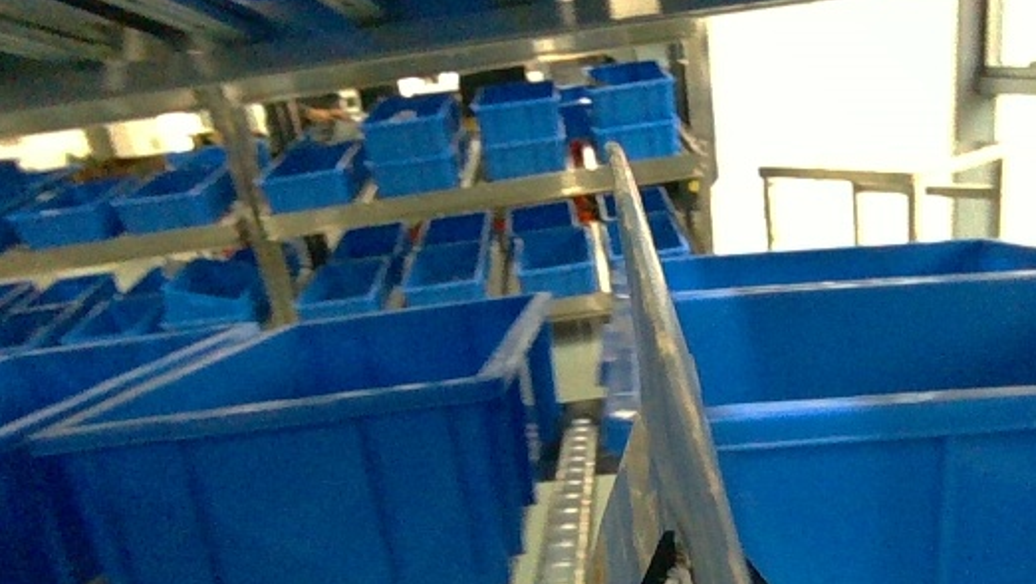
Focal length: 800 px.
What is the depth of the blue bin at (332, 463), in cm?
59.3
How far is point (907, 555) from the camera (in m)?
0.351
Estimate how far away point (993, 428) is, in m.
0.332
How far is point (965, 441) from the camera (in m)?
0.337
